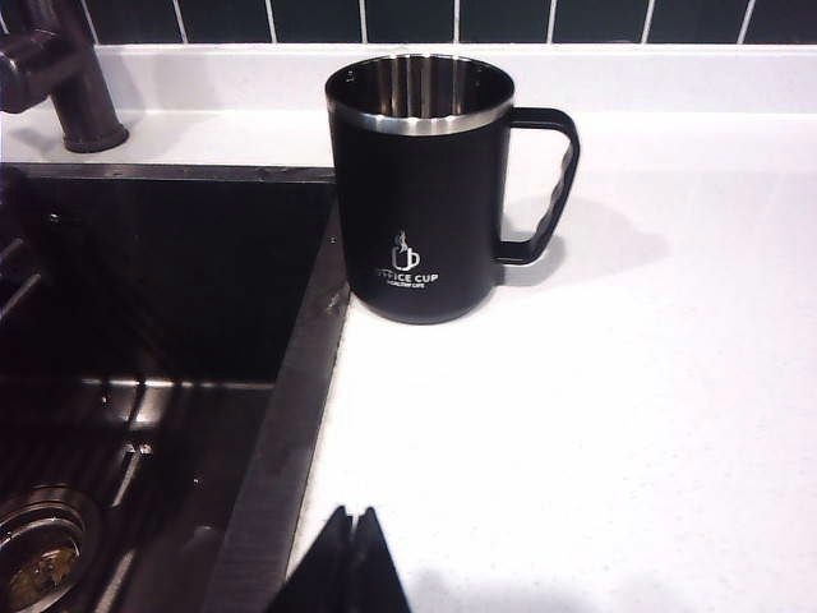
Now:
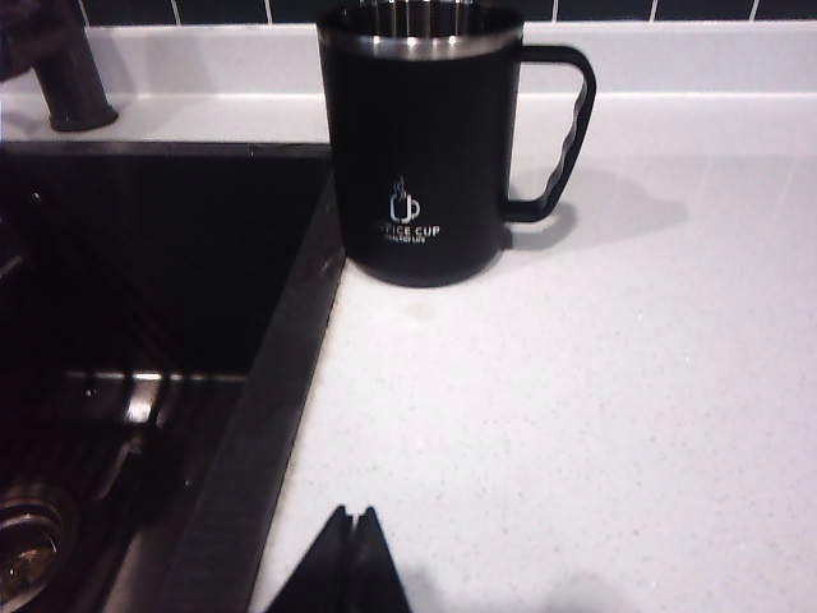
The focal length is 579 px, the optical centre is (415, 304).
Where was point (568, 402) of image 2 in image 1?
[552, 442]
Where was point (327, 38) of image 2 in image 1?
[334, 108]
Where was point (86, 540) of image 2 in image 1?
[107, 541]
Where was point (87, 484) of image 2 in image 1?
[106, 487]
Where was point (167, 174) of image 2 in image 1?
[179, 198]
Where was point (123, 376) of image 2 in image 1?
[136, 383]
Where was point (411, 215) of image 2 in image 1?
[411, 264]
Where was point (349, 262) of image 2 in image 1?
[353, 298]
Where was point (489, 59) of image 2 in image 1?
[483, 130]
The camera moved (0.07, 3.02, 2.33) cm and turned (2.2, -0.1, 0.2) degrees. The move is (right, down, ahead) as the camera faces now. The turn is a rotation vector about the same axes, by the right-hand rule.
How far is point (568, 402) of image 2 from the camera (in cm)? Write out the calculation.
Match in image 1: (552, 442)
Lens distortion: small
Without the rotation = (552, 442) rotated by (-2.2, 0.1, -0.2) degrees = (555, 465)
Parallax in y = 465 − 402 = 63 px
Pixels from centre = 465 − 304 = 161 px
Depth = (focal length × move down − pixels from centre × move ahead) ÷ parallax = (579 × 3.02 − 161 × 2.33) ÷ 63 = (1748.58 − 375.13) ÷ 63 = 1373.45 ÷ 63 = 21.8 cm
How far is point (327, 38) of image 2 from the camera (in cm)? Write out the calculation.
Match in image 1: (334, 108)
Lens distortion: small
Without the rotation = (334, 108) rotated by (-2.2, 0.1, -0.2) degrees = (335, 133)
Parallax in y = 133 − 38 = 95 px
Pixels from centre = 133 − 304 = -171 px
Depth = (focal length × move down − pixels from centre × move ahead) ÷ parallax = (579 × 3.02 − (-171) × 2.33) ÷ 95 = (1748.58 − (-398.43)) ÷ 95 = 2147.01 ÷ 95 = 22.6 cm
